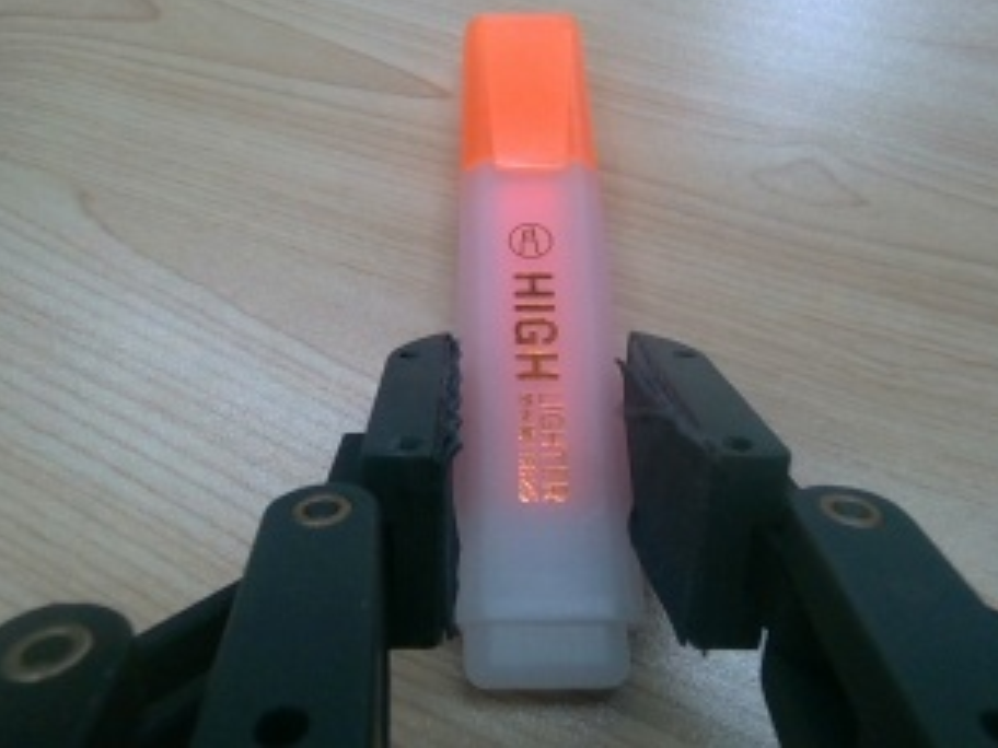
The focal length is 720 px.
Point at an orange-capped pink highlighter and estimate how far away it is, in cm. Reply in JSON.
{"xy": [549, 572], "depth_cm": 7.9}
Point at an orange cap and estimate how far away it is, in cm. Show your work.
Pixel: (523, 73)
Endpoints: (464, 91), (585, 91)
Span in pixels = 585 - 464 = 121 px
True span ≈ 1.9 cm
Depth = focal length * true span / span in pixels = 720 * 1.9 / 121 = 11.3 cm
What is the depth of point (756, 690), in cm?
9.7
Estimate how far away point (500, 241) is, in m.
0.098
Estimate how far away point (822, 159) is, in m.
0.140
